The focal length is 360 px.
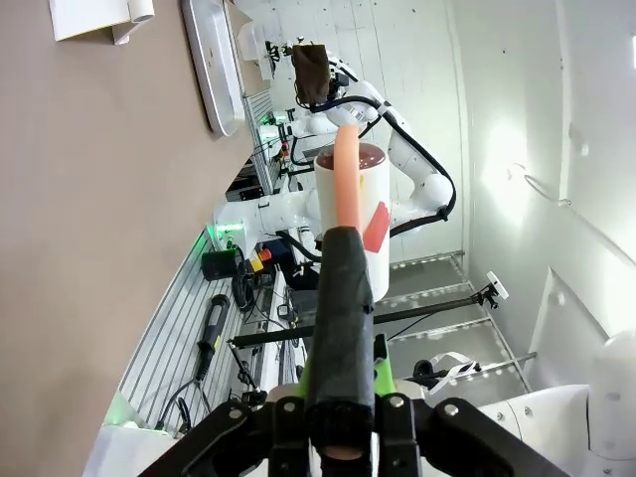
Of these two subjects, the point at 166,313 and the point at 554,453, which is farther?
the point at 166,313

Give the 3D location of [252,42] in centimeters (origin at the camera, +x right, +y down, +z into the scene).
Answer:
(-42.2, -129.5, 203.8)

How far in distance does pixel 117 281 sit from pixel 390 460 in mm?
358

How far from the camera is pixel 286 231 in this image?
1.13m

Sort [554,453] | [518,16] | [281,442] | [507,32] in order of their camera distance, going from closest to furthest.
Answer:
[281,442], [554,453], [518,16], [507,32]

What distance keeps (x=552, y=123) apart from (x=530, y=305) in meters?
1.82

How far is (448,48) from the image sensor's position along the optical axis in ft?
11.90

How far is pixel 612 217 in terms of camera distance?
1.87 m

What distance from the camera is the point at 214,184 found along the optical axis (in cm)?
72.2

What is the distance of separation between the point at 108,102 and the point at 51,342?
0.28m

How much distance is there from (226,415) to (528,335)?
398.5 cm

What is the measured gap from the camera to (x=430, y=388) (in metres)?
1.46

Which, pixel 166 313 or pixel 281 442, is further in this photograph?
pixel 166 313

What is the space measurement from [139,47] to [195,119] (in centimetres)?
22.3

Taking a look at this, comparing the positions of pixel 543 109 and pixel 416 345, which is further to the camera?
pixel 416 345

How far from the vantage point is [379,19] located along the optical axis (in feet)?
11.49

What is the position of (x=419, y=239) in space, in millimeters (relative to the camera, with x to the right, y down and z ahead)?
(1398, -54, 4842)

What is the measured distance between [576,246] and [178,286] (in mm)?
2825

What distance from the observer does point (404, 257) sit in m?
4.97

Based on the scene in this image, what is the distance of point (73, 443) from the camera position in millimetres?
218

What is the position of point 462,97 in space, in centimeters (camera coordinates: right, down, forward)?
(174.5, -177.0, 388.3)

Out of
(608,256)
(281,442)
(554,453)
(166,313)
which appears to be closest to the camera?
(281,442)

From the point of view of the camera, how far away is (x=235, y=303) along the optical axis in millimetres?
1126
